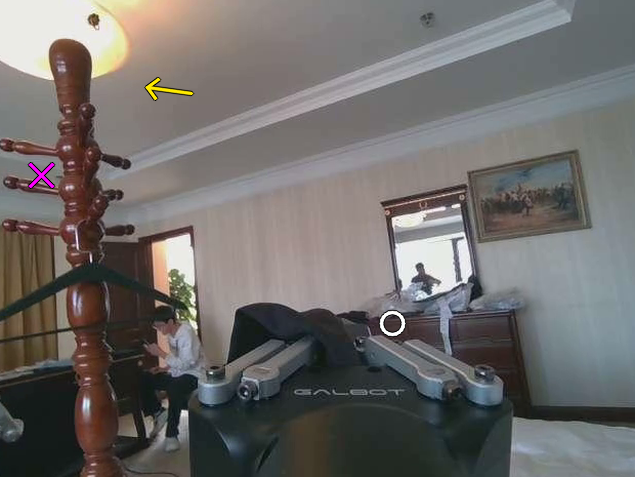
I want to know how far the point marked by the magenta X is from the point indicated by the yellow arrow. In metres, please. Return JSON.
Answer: {"value_m": 1.89}
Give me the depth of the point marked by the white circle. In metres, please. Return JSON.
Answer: {"value_m": 3.15}
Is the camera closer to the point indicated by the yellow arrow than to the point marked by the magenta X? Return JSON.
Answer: {"value": true}
